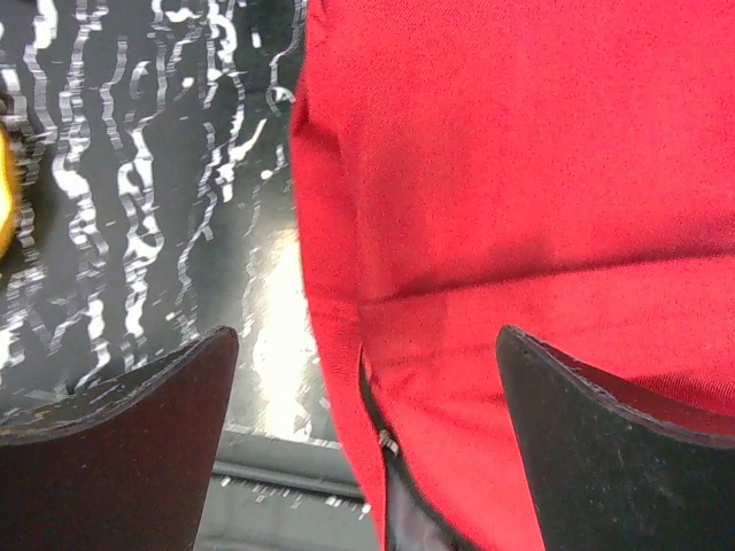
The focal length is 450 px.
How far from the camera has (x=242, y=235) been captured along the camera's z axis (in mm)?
333

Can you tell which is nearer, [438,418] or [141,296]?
[438,418]

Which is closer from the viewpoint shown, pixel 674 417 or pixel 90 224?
pixel 674 417

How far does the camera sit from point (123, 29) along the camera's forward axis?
0.33 m

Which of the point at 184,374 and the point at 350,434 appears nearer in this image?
the point at 184,374

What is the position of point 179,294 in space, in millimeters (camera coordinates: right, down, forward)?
(-147, 11, 343)

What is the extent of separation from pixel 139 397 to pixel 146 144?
0.997 feet

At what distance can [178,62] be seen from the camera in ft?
1.08

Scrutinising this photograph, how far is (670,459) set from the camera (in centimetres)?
6.2

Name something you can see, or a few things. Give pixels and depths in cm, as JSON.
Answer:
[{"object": "black zip", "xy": [384, 441], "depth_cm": 26.4}]

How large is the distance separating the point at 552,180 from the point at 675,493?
0.18 m

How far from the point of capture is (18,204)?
0.35 m

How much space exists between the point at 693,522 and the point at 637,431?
0.01 metres

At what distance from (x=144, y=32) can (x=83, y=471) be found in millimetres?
357

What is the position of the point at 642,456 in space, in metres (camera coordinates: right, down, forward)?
(0.042, 0.027, 0.068)

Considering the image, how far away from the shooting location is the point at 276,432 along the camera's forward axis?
343mm

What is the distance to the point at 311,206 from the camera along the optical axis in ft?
0.95

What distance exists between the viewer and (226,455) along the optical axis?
351 millimetres
